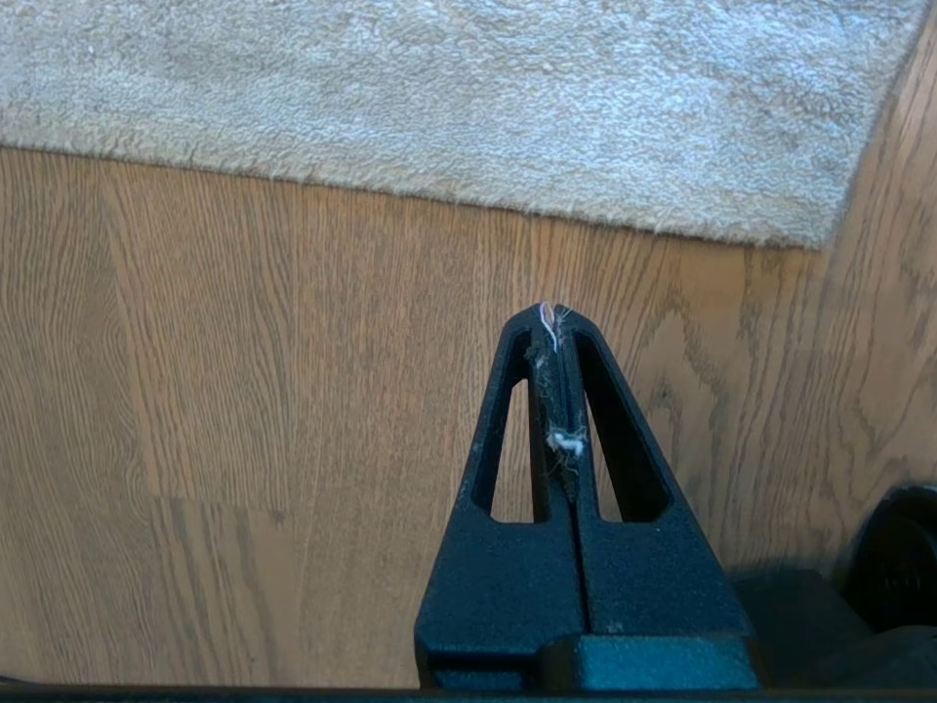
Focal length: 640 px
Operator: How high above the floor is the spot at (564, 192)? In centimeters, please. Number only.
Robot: 2.1
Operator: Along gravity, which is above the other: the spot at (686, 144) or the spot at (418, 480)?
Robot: spot at (686, 144)
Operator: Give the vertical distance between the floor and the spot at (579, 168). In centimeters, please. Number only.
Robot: 2.0
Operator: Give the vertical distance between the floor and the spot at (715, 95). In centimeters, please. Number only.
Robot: 1.8
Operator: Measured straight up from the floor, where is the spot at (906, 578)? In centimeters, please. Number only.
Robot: 6.8
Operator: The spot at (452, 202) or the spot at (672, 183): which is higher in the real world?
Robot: spot at (672, 183)
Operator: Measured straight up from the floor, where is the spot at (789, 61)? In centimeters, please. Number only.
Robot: 1.7
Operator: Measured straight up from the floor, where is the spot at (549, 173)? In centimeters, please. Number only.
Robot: 1.9
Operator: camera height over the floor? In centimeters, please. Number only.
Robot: 43.2
